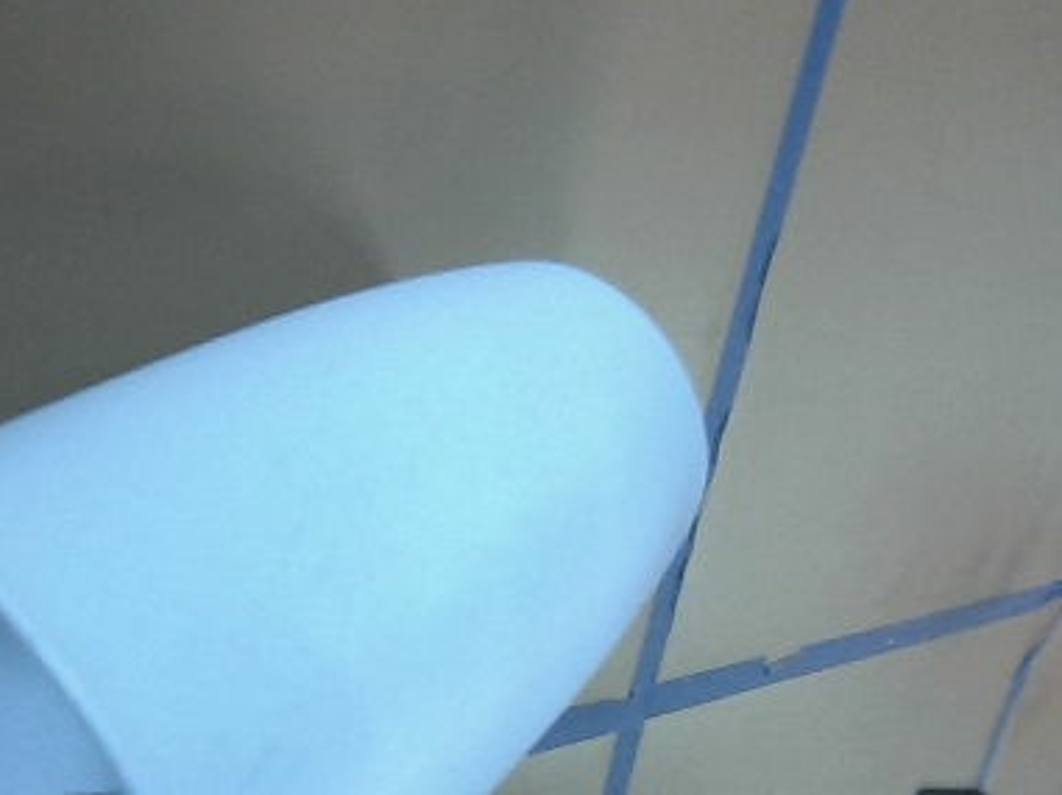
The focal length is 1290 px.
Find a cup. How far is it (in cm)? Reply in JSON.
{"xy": [341, 673], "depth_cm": 14.3}
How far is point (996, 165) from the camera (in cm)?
36.9
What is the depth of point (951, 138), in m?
0.34
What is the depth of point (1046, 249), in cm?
41.7
